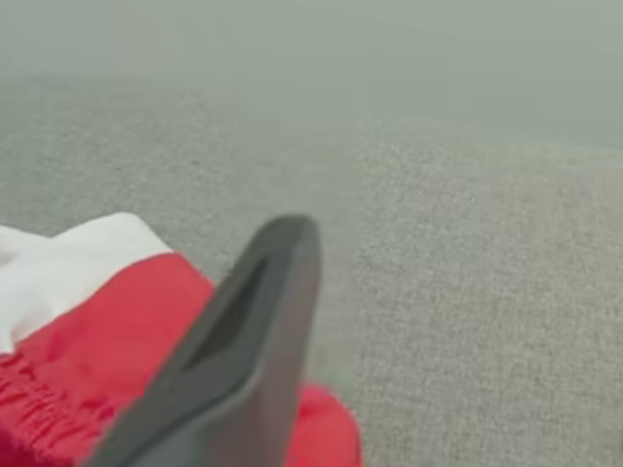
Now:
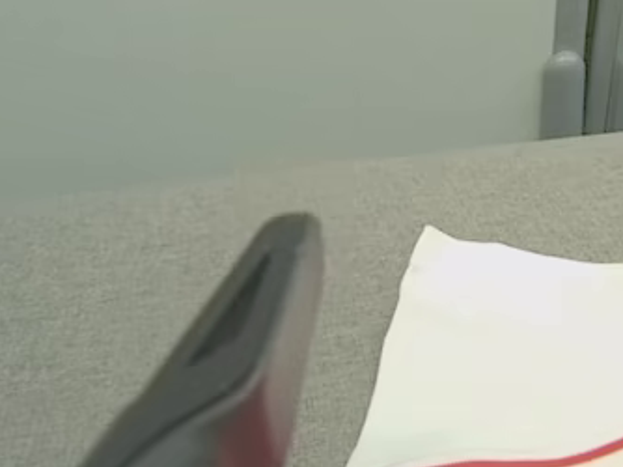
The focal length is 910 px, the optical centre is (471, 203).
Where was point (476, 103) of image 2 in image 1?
out of view
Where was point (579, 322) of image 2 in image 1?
out of view
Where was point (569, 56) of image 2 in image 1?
out of view
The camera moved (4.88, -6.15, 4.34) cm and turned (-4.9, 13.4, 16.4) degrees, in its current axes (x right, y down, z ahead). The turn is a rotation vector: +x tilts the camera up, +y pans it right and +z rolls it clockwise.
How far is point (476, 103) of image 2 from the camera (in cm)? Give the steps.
Same point in image 1: out of view, so can't triangulate
Depth by eye: about 81.9 cm
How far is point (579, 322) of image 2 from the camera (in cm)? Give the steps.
Same point in image 1: out of view, so can't triangulate
Depth by eye: about 31.4 cm
